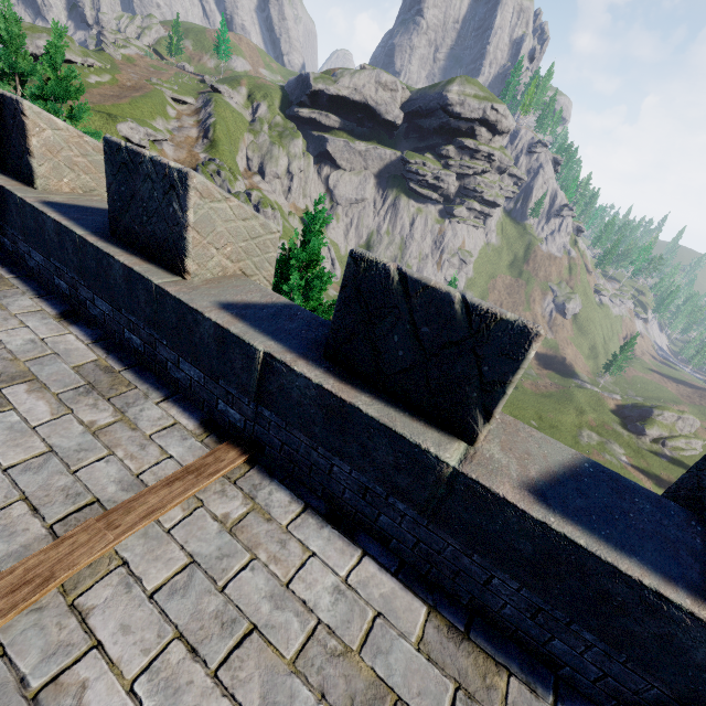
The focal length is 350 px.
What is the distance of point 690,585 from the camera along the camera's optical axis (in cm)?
189

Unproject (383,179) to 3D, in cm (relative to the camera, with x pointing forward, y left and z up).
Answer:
(7881, -677, 3879)

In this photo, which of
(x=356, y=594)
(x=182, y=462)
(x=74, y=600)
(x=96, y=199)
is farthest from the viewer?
(x=96, y=199)

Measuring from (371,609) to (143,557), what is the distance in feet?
4.99

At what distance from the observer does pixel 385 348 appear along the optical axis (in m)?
2.54

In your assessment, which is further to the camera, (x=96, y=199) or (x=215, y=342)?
(x=96, y=199)

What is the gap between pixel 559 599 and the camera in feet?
6.91

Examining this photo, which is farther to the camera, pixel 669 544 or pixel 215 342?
pixel 215 342

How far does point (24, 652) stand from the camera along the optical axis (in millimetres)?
1774

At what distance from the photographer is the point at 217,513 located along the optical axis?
2.65 m

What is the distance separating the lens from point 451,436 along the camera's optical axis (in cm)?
245

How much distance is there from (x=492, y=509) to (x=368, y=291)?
160cm

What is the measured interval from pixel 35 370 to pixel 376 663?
3799 millimetres

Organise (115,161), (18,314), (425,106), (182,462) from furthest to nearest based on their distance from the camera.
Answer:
1. (425,106)
2. (18,314)
3. (115,161)
4. (182,462)

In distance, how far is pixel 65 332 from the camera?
3973 mm

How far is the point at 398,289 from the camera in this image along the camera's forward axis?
2344 mm

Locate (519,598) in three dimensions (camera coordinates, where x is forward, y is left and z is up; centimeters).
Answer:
(226, -106, -157)

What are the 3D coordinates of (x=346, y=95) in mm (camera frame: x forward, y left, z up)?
(71562, 1230, 52218)

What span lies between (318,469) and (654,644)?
2.23 m

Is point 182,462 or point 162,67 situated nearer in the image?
point 182,462

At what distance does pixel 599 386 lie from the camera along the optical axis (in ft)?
250

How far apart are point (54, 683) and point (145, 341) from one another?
2697 mm

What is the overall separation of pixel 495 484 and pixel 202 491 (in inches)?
84.8
